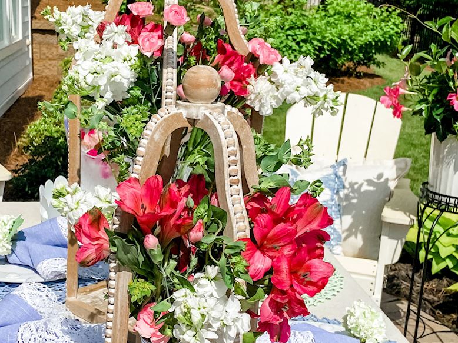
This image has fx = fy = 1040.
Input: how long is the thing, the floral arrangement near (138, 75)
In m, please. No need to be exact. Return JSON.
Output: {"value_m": 0.4}
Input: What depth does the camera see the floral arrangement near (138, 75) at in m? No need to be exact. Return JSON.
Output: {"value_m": 1.6}
